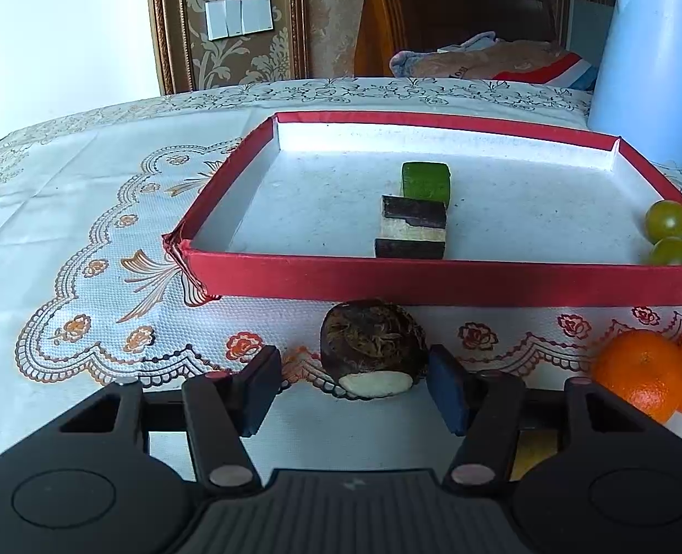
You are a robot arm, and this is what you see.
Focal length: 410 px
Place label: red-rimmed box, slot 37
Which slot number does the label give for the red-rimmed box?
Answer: The label gives slot 37.
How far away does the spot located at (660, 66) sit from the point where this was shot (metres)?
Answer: 0.301 m
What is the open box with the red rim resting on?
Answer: A patterned white tablecloth
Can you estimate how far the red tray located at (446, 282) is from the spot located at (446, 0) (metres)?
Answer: 1.465 m
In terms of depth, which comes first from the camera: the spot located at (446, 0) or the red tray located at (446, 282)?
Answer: The red tray
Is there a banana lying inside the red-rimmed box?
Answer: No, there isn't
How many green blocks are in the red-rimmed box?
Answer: There is one green block.
